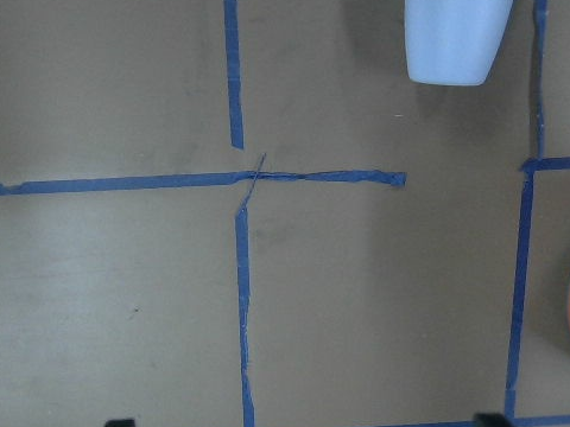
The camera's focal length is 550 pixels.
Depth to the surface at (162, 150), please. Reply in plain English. The surface at (162, 150) appears at a camera distance of 0.439 m.
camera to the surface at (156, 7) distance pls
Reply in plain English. The distance between the camera and the surface at (156, 7) comes out to 0.416 m.
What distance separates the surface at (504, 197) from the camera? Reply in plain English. Relative to the camera, the surface at (504, 197) sits at a depth of 0.467 m.
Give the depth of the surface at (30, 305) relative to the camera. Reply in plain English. From where the picture was taken, the surface at (30, 305) is about 0.460 m away.
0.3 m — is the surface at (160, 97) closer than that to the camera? Nope.
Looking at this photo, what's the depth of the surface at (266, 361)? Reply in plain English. From the look of it, the surface at (266, 361) is 0.484 m from the camera.
